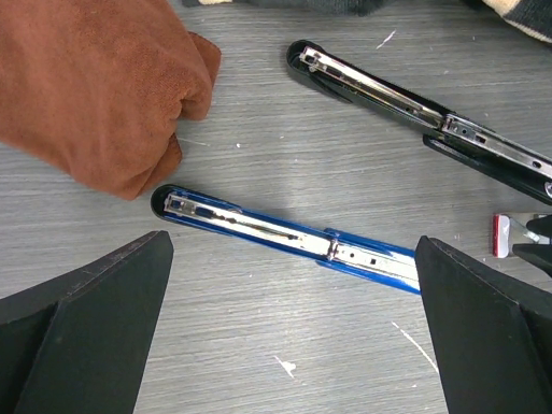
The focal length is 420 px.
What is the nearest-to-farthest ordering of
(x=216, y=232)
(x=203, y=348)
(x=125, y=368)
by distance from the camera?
(x=125, y=368)
(x=216, y=232)
(x=203, y=348)

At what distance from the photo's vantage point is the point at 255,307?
0.35 metres

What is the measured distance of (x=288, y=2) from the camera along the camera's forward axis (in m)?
0.31

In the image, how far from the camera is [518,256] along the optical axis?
1.139 ft

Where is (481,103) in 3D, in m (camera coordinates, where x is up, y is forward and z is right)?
(0.094, 0.369, 0.186)

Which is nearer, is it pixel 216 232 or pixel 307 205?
pixel 216 232

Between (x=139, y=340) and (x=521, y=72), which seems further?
(x=521, y=72)

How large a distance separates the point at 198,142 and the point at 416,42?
0.689 ft

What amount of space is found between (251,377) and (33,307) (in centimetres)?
29.6

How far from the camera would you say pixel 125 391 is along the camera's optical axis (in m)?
0.12

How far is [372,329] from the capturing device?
1.186 ft

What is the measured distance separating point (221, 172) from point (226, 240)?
5.5cm

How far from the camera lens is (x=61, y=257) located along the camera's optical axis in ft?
1.10

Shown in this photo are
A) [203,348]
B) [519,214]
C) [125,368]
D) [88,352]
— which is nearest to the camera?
[88,352]

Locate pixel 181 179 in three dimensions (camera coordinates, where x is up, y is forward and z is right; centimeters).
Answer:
(2.3, 34.4, -7.6)

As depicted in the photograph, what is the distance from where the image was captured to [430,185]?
1.198 feet

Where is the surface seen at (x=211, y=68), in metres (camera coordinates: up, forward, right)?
(0.111, 0.335, -0.051)

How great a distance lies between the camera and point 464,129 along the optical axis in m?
0.34

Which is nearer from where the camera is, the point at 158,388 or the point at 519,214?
the point at 158,388

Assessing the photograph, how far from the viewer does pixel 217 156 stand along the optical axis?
34.7 cm

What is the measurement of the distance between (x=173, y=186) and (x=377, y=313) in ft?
0.66

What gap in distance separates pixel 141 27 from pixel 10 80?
4.12 inches

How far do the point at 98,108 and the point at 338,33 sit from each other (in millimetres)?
204
